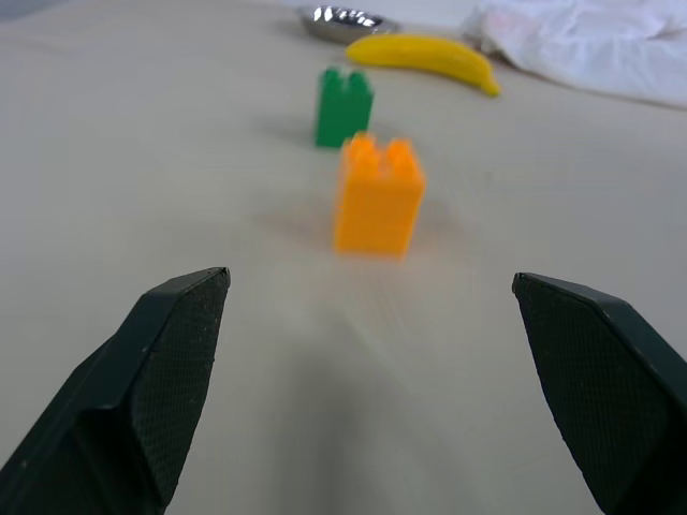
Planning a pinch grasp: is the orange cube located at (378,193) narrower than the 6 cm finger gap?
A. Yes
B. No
A
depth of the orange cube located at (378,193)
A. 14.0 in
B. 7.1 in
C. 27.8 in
B
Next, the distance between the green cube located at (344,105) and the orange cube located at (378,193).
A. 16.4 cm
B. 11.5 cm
B
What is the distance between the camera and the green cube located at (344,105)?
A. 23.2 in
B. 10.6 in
B
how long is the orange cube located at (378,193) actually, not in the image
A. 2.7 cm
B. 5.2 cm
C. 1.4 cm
B
